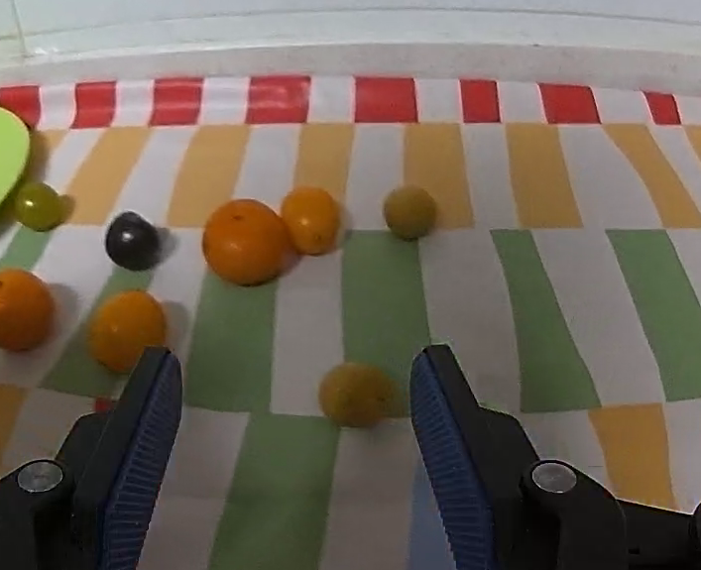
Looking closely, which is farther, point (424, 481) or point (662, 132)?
point (662, 132)

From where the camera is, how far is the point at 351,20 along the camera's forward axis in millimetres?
401

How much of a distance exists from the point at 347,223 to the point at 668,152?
0.234 metres

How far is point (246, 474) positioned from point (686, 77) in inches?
16.79

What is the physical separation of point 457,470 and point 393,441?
0.497 feet

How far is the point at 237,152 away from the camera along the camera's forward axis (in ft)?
1.249

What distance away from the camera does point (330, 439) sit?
0.241 metres

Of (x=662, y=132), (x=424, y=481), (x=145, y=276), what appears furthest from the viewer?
(x=662, y=132)

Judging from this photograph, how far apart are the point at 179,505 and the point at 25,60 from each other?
0.369 metres

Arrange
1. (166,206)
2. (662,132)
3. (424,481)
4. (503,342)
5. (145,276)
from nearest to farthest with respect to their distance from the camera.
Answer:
(424,481)
(503,342)
(145,276)
(166,206)
(662,132)

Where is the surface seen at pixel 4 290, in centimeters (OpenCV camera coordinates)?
(-15.7, 0.7, 24.9)

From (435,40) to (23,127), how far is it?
29.9cm

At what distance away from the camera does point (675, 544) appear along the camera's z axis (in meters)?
0.074

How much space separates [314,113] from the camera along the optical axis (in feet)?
1.339

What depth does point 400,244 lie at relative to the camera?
1.052ft

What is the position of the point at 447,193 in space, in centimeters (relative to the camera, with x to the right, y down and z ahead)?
(5.7, -5.2, 34.9)

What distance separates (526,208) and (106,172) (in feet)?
0.861

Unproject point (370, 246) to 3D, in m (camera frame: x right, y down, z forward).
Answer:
(0.010, -0.020, 0.319)

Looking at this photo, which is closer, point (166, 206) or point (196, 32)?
point (166, 206)

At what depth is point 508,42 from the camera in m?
0.404

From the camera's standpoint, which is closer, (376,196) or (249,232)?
(249,232)

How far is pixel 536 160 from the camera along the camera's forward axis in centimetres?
37.2

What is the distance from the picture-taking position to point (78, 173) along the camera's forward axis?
1.205 feet
